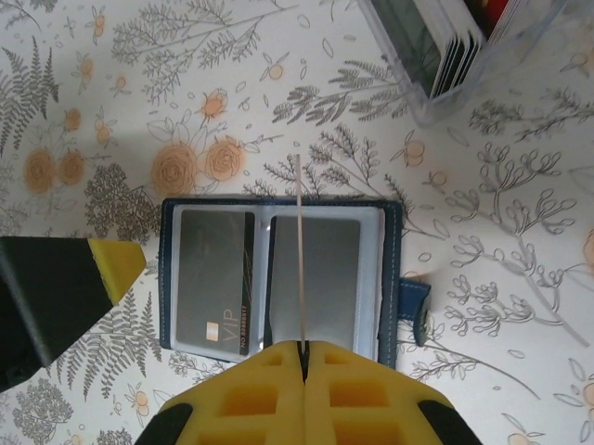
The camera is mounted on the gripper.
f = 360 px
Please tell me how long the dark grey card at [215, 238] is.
8.5 centimetres
